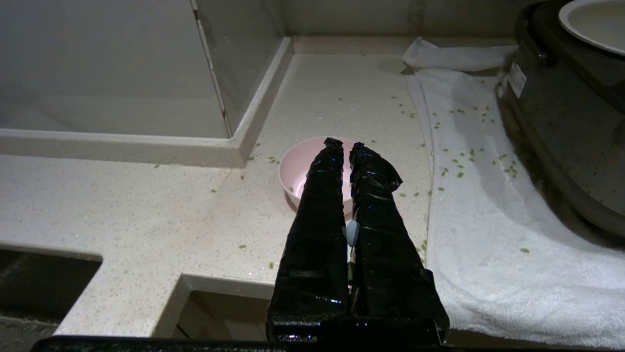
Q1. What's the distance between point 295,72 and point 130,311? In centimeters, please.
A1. 55.4

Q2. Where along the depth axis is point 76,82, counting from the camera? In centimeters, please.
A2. 43.0

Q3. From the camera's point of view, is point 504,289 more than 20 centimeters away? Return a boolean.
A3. true

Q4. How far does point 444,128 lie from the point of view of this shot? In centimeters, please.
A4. 52.6

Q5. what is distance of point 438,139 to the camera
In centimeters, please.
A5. 51.0

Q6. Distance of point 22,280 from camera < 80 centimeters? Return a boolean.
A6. true

